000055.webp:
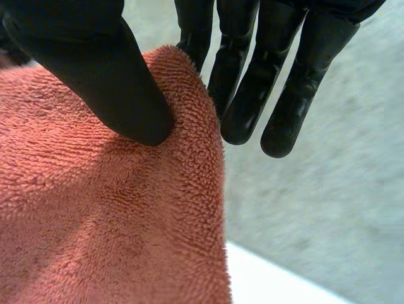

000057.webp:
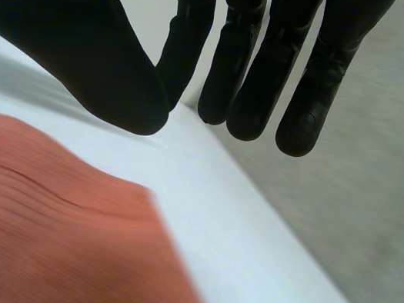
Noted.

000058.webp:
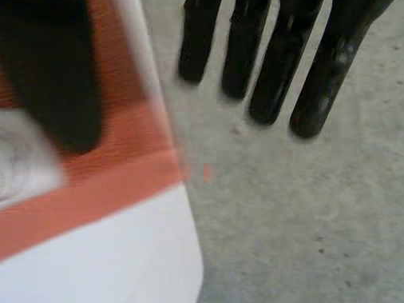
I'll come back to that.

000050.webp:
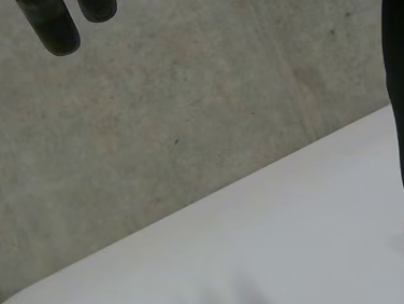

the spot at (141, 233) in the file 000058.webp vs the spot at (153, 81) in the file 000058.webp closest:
The spot at (141, 233) in the file 000058.webp
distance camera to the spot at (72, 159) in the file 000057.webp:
30.4 cm
